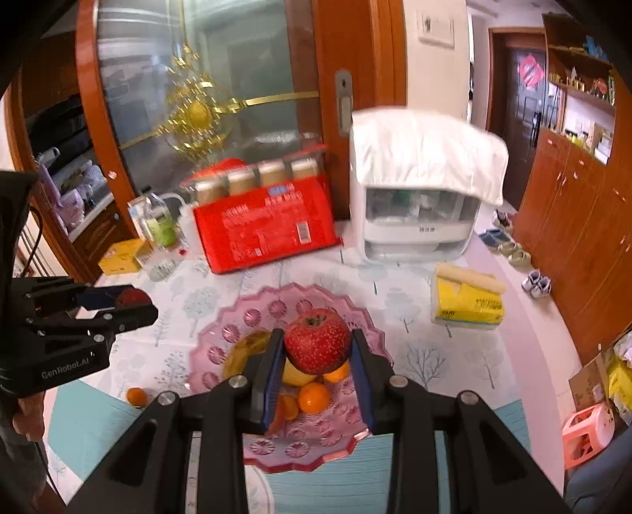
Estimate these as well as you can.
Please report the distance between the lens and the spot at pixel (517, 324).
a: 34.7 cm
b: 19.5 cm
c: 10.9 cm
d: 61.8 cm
a

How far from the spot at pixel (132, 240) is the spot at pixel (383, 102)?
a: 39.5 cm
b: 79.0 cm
b

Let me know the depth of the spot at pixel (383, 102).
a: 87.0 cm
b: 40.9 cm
b

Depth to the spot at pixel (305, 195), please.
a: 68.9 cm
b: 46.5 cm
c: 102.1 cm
b

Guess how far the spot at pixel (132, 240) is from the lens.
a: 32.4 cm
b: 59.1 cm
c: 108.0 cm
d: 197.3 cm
b

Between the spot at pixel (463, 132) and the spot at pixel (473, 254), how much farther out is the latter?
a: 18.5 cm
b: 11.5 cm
a

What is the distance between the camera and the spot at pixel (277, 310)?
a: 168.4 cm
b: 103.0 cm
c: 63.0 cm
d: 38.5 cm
d

